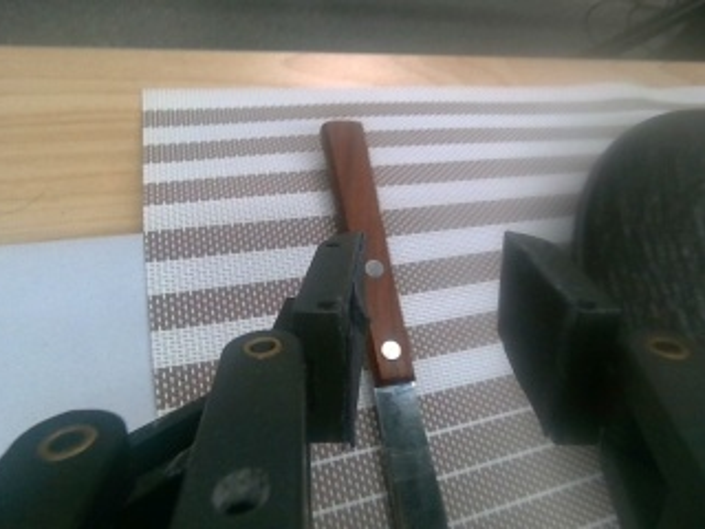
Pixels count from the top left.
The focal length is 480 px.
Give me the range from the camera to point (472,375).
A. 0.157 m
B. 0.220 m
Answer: A
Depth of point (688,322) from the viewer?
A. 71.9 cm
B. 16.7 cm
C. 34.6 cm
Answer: B
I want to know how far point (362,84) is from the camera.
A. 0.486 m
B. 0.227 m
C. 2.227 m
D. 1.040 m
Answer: B
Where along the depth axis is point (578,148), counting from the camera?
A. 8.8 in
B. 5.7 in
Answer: A
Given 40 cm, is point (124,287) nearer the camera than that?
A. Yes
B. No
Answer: A
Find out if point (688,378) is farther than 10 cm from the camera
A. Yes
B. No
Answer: B
